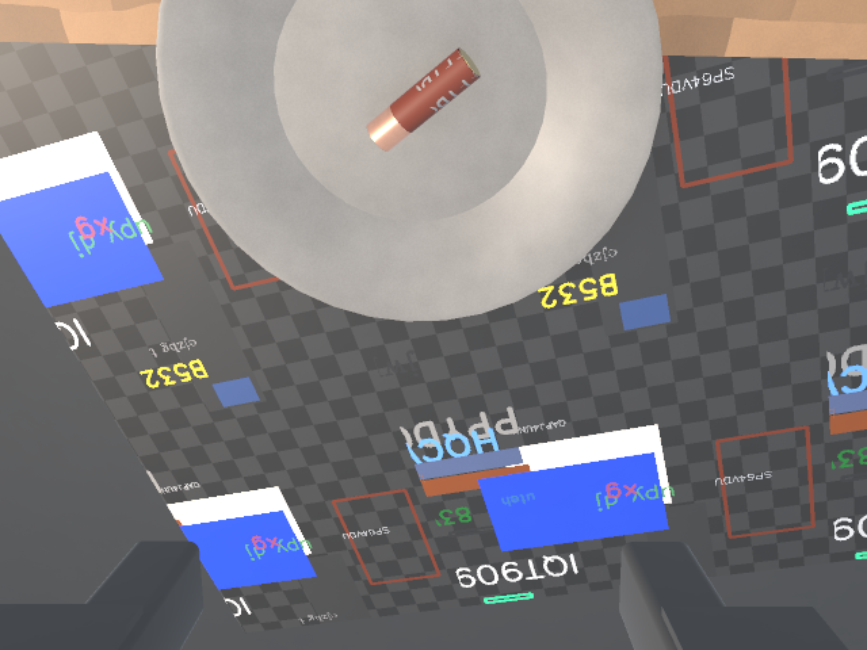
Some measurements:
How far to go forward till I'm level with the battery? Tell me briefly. Around 19.2cm forward.
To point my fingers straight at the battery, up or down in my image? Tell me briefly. Up, in the camera frame.
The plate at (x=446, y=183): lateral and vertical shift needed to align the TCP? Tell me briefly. It needs 0.4cm to the right and 6.7cm up.
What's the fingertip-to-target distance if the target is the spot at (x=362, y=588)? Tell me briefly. The gap is 37.4cm.
